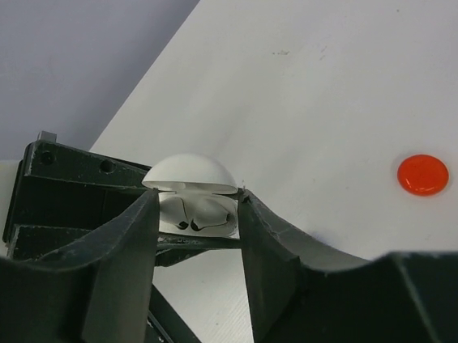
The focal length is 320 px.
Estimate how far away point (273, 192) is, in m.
0.45
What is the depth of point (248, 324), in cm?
40.3
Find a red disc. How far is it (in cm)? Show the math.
Position in the image: (422, 175)
Edges: (422, 154), (422, 196)
Span in pixels = 196 - 154 = 42 px
True span: about 4.9 cm
Distance = focal length * true span / span in pixels = 320 * 4.9 / 42 = 37.3 cm
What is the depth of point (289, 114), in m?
0.48
